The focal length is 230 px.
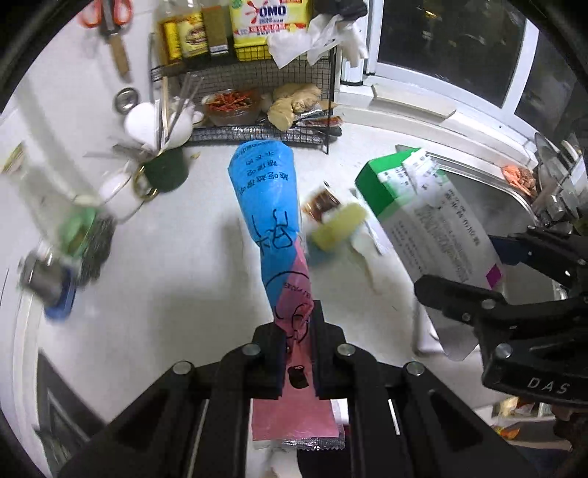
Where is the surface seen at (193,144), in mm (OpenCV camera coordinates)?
(-232, -230, 421)

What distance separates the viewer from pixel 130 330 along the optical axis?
0.757ft

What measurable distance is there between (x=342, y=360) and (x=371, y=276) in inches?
8.60

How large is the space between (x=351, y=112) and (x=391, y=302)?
40.9cm

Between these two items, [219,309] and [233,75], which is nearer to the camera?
[219,309]

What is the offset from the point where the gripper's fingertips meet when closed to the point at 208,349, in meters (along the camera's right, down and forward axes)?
(-0.105, 0.085, 0.097)

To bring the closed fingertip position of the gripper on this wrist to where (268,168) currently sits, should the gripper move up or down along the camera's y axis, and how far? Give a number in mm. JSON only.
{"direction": "up", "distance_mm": 74}

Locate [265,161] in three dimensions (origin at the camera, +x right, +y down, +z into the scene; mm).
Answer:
(-16, -45, 109)

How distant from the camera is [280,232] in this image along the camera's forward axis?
0.09 m

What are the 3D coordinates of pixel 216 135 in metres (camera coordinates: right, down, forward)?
(-0.162, -0.224, 0.383)

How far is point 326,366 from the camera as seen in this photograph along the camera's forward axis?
64 millimetres

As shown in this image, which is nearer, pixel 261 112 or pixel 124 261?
pixel 124 261

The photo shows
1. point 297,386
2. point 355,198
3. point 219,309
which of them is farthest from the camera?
point 355,198

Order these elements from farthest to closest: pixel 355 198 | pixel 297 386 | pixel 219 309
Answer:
pixel 355 198
pixel 219 309
pixel 297 386

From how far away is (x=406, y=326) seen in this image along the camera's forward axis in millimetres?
233

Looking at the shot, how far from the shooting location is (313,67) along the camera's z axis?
1.090ft

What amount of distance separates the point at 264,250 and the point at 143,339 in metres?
0.26

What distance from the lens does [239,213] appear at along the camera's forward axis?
32.1cm

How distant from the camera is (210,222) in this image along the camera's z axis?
1.035 ft

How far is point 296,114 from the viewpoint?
347mm

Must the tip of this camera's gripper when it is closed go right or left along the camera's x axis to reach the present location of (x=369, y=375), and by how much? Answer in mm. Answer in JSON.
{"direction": "right", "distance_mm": 22}

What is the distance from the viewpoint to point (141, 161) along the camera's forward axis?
28.9 centimetres

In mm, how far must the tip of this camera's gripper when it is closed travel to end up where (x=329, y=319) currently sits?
129

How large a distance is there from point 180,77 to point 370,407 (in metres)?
0.55

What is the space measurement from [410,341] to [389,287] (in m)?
0.07

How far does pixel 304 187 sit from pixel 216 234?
0.501ft

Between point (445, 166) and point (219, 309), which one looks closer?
point (219, 309)
